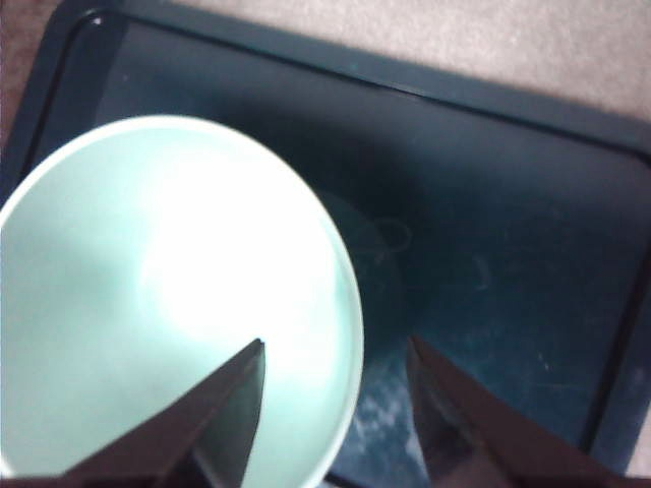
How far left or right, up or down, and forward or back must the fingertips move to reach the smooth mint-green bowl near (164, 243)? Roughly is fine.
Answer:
Left 7 cm, up 1 cm and forward 6 cm
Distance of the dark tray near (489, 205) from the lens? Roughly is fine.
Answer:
About 16 cm
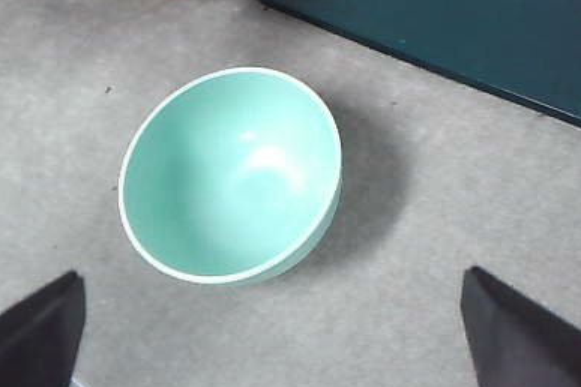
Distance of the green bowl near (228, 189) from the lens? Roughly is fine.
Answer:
About 39 cm
